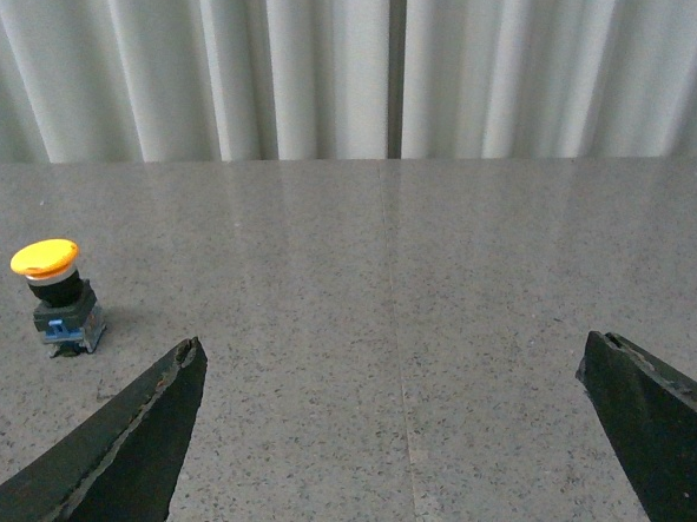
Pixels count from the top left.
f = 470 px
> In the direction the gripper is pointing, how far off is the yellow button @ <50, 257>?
17.8 cm
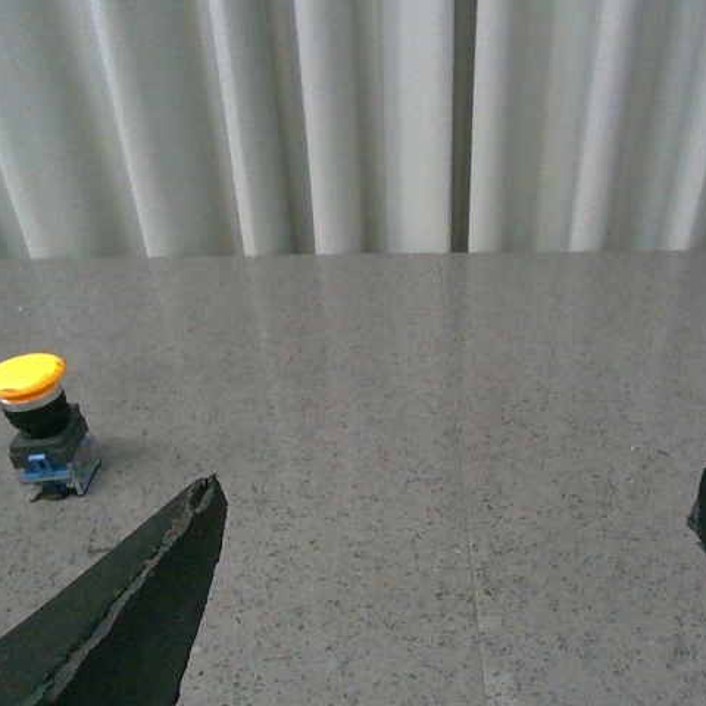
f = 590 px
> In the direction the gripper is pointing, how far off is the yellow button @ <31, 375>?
17.8 cm
